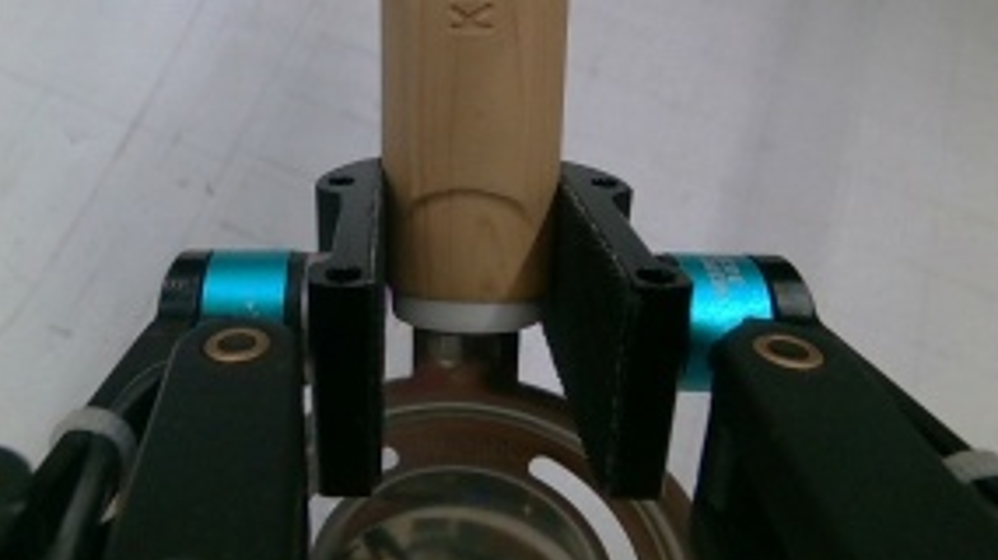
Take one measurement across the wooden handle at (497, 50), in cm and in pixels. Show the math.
Actual span ≈ 2.2 cm
Edges: (383, 50), (562, 50)
Span in pixels = 562 − 383 = 179 px
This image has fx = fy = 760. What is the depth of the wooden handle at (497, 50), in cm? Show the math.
Distance from the camera = focal length × actual span ÷ span in pixels = 760 × 2.2 ÷ 179 = 9.3 cm
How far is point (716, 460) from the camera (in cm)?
7.1
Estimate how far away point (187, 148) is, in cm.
19.0
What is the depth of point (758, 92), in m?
0.209
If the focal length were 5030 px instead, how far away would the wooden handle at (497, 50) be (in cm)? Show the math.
Distance from the camera = focal length × actual span ÷ span in pixels = 5030 × 2.2 ÷ 179 = 61.8 cm
